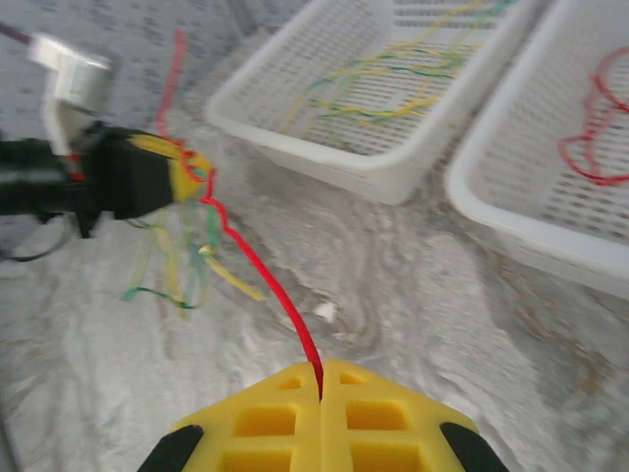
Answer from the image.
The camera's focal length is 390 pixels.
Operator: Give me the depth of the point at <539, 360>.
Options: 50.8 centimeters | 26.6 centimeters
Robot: 26.6 centimeters
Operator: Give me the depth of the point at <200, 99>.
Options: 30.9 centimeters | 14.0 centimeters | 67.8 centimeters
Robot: 67.8 centimeters
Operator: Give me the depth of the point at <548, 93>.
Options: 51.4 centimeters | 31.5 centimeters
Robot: 31.5 centimeters
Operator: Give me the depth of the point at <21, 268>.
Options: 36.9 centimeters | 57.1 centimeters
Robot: 57.1 centimeters
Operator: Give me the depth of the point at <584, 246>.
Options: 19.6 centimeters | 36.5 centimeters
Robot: 19.6 centimeters
